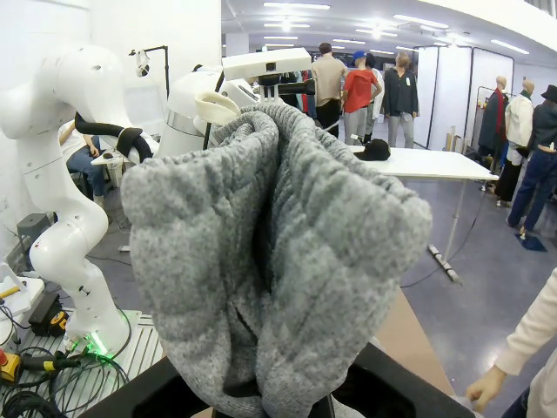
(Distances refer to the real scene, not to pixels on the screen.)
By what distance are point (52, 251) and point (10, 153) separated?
8.650 feet

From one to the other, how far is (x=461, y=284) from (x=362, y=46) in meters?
5.089

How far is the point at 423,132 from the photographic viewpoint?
5.682m

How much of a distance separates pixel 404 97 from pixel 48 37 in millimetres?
4560

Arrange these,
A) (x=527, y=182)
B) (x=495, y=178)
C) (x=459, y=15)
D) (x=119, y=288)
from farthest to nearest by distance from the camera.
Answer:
(x=459, y=15) > (x=527, y=182) > (x=119, y=288) > (x=495, y=178)

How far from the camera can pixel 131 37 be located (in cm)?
318.7

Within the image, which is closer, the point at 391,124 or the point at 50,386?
the point at 50,386

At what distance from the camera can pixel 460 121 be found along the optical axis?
4.608 meters

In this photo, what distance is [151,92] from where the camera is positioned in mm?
2403

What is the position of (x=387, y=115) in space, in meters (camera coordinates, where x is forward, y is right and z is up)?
(4.210, 1.577, 1.489)

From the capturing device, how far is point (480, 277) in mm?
2136

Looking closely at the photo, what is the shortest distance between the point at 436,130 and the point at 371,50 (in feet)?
6.594

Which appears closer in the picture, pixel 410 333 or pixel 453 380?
pixel 410 333

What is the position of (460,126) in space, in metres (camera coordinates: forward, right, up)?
(4.630, 3.124, 1.575)

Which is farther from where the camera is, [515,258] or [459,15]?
[459,15]

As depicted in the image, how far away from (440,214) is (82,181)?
3.627 m

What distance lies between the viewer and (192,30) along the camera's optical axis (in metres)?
3.311

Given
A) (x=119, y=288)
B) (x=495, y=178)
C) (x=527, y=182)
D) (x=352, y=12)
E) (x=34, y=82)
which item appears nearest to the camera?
(x=34, y=82)

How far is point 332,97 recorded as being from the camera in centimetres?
394.5

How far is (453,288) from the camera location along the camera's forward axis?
6.720 feet

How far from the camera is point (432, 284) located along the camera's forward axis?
212.2 centimetres

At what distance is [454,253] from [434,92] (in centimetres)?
410.6

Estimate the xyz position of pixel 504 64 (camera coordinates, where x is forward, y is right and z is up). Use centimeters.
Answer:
(403.6, 396.1, 269.5)
